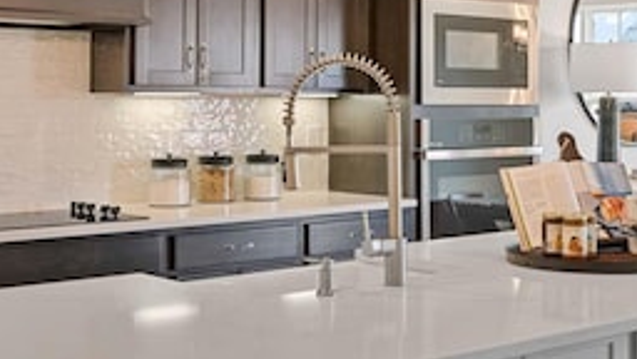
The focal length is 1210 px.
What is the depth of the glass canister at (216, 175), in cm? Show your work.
Edge pixels: (216, 152), (216, 203)
True size ≈ 21.4 cm
Size in pixels = 203 - 152 = 51 px
Distance from the camera = focal length · true size / size in pixels = 1210 · 21.4 / 51 = 507.7 cm
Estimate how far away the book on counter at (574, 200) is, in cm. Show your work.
Edge pixels: (504, 192), (629, 193)
True size ≈ 33.2 cm
Size in pixels = √((629 - 504)² + (193 - 192)²) = 125 px
Distance from the camera = focal length · true size / size in pixels = 1210 · 33.2 / 125 = 321.4 cm
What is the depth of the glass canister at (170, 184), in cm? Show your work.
Edge pixels: (169, 154), (169, 207)
True size ≈ 21.1 cm
Size in pixels = 207 - 154 = 53 px
Distance from the camera = focal length · true size / size in pixels = 1210 · 21.1 / 53 = 481.7 cm
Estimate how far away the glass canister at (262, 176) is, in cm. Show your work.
Edge pixels: (262, 151), (262, 201)
True size ≈ 21.2 cm
Size in pixels = 201 - 151 = 50 px
Distance from the camera = focal length · true size / size in pixels = 1210 · 21.2 / 50 = 513.0 cm
